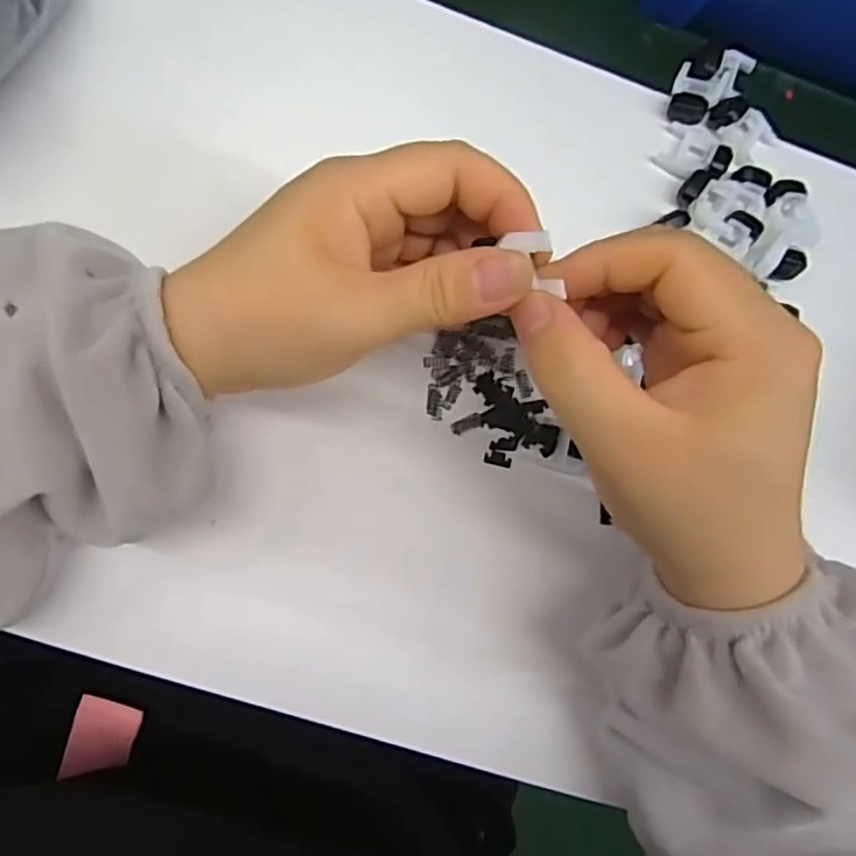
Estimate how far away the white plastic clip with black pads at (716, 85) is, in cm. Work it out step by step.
Edges: (666, 106), (748, 106)
Actual span ≈ 3.8 cm
Apparent span = 748 − 666 = 82 px
Focal length ≈ 660 px
Distance from the camera = focal length × actual span / apparent span = 660 × 3.8 / 82 = 30.6 cm
